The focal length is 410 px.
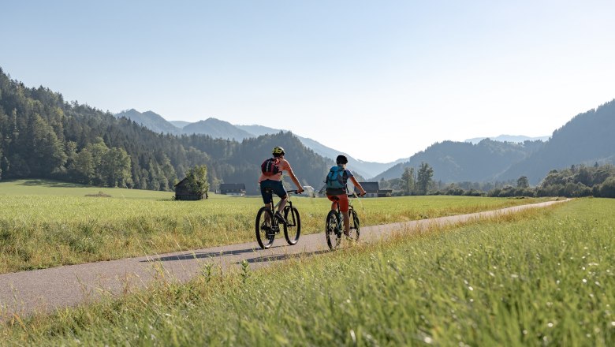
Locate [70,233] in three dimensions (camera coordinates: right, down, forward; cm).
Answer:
(-714, 179, 1223)

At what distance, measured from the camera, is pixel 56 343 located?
3.70m

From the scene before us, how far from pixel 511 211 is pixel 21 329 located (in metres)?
21.3

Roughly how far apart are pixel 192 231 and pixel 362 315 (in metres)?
14.2

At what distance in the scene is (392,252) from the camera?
218 inches

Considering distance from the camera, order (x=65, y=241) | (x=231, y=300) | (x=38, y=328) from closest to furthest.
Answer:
(x=231, y=300) < (x=38, y=328) < (x=65, y=241)

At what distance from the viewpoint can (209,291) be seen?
18.3 feet

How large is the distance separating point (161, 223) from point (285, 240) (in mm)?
5225

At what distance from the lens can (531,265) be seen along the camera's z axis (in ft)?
9.16

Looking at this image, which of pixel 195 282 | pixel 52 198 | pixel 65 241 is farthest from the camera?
pixel 52 198

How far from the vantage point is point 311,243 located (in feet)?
43.6

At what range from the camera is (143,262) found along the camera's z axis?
33.5ft

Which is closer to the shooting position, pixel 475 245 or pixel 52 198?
pixel 475 245

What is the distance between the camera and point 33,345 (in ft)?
12.5

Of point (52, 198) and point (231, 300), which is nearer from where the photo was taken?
point (231, 300)

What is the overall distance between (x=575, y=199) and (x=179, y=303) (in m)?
92.2

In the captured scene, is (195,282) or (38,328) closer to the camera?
(38,328)

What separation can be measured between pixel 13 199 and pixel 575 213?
160 ft

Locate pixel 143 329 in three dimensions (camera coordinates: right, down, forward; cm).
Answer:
(-128, 122, 317)

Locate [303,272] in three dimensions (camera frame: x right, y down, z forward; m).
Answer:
(-0.04, 0.98, 4.02)

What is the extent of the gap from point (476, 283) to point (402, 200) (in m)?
73.3

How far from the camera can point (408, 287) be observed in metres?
2.40

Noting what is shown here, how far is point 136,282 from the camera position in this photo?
7.19m
